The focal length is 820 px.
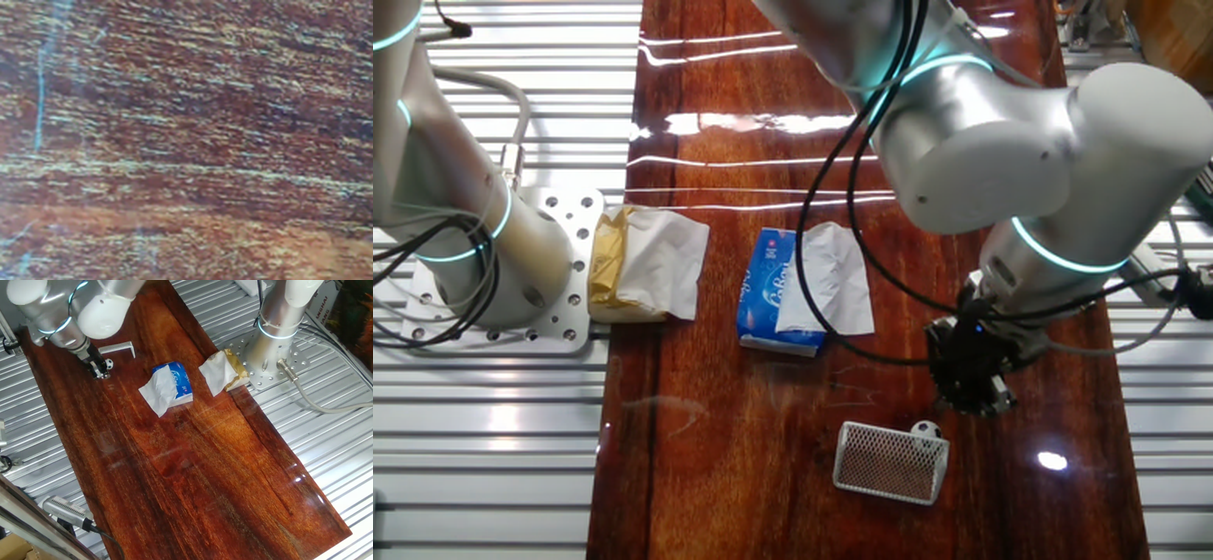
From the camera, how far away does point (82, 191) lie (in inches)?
11.88

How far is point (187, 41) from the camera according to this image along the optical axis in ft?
0.955

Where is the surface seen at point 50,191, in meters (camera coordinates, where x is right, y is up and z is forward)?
(-0.047, -0.018, 0.301)

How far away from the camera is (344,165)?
1.006 ft

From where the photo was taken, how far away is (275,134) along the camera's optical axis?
30.2 centimetres

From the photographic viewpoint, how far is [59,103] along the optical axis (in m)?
0.293

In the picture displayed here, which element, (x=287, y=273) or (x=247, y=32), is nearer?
(x=247, y=32)

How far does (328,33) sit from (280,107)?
1.24 inches

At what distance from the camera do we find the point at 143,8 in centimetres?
28.7

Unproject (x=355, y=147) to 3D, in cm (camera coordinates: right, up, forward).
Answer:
(6.3, -0.3, 30.5)

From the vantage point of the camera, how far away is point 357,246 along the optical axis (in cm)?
31.5

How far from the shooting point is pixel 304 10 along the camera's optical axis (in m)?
0.291

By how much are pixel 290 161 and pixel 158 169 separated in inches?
1.90

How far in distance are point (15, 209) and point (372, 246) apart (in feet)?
0.435

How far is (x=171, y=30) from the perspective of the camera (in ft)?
0.951

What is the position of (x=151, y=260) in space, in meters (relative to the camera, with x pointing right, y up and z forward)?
(-0.013, -0.045, 0.310)

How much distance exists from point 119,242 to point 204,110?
5.7cm

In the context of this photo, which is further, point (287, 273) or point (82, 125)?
point (287, 273)

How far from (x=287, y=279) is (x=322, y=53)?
8.8cm

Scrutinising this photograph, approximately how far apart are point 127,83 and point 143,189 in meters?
0.039

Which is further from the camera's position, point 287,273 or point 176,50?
point 287,273
